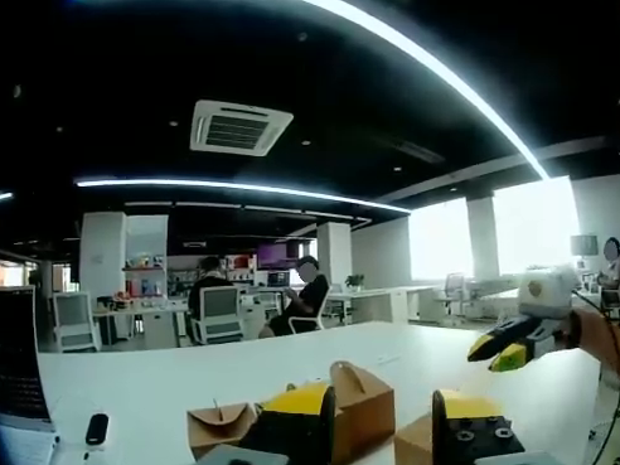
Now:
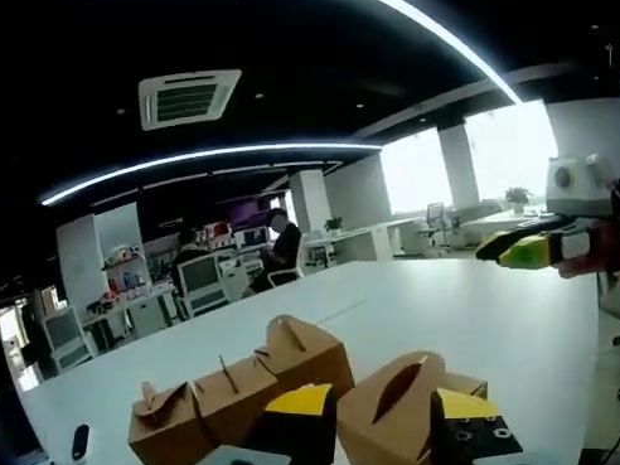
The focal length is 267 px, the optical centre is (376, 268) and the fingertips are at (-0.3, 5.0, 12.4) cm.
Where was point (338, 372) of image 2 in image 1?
[387, 413]
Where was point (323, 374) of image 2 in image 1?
[375, 413]
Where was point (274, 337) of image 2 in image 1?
[338, 377]
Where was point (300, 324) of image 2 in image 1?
[359, 370]
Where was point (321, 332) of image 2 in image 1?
[377, 379]
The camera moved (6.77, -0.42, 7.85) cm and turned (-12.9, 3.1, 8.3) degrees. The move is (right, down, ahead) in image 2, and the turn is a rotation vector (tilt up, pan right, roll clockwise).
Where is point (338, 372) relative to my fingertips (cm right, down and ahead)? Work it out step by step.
In image 1: (387, 413)
Lens distortion: too large to triangulate
Depth by eye ≈ 31.9 cm
Right of the camera ≈ -4.9 cm
Down from the camera ≈ 13.2 cm
From the fingertips = (right, down, depth) - fingertips = (-4.9, 13.2, 31.9) - (-0.3, 5.0, 12.4) = (-4.6, 8.2, 19.5) cm
Would the fingertips close on that exact spot? no
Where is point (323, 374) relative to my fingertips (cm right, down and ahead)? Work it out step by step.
In image 1: (375, 413)
Lens distortion: too large to triangulate
Depth by eye ≈ 30.4 cm
Right of the camera ≈ -6.5 cm
Down from the camera ≈ 13.0 cm
From the fingertips = (right, down, depth) - fingertips = (-6.5, 13.0, 30.4) - (-0.3, 5.0, 12.4) = (-6.2, 8.0, 18.0) cm
Would the fingertips close on that exact spot? no
